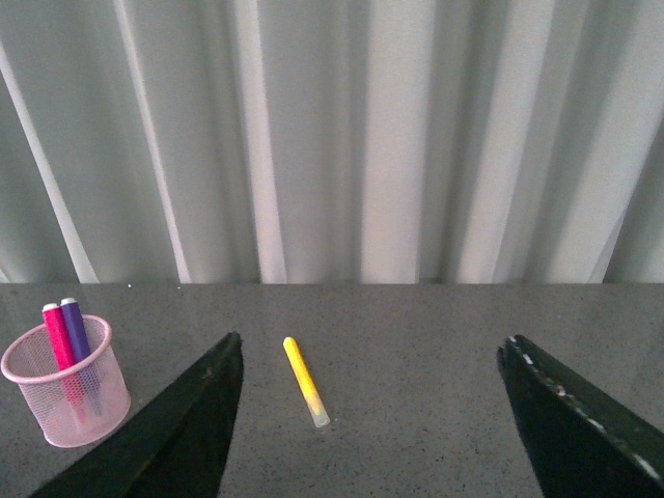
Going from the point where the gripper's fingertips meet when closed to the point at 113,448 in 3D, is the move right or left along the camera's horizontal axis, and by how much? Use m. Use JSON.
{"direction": "left", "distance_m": 0.041}

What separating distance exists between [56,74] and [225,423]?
597 millimetres

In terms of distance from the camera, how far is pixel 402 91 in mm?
516

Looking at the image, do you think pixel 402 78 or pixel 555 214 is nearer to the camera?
pixel 402 78

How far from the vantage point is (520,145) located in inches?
21.37

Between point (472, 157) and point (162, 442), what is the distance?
0.589 m

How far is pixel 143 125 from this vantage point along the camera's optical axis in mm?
548

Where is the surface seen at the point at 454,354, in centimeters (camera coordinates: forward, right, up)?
(50.8, 15.1, -12.4)

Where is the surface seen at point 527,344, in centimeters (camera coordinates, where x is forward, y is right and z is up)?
(9.0, 4.3, -2.0)

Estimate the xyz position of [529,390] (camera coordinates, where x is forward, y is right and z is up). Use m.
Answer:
(0.088, 0.042, -0.029)

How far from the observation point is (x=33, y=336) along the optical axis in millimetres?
399

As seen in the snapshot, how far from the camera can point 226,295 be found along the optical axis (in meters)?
0.632

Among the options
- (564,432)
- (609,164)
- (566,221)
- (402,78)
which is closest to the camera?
(564,432)

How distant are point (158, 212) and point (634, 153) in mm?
681

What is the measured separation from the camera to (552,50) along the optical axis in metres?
0.502

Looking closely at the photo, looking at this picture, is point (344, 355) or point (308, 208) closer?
point (344, 355)

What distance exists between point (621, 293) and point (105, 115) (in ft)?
2.615

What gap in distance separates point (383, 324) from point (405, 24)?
374 millimetres

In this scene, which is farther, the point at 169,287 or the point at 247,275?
the point at 247,275

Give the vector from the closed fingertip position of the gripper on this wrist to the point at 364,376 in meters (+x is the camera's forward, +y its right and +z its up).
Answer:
(0.376, 0.029, -0.118)

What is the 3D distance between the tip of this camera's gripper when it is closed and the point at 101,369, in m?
0.373

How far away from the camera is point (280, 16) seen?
476mm

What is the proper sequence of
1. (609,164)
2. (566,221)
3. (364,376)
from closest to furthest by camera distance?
(364,376) → (609,164) → (566,221)

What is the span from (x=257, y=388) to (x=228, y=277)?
277 mm

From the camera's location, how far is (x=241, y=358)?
0.097 meters

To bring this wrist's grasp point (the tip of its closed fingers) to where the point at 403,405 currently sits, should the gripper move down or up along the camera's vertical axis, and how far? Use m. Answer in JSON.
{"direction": "down", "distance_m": 0.138}

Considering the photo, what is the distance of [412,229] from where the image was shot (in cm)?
61.4
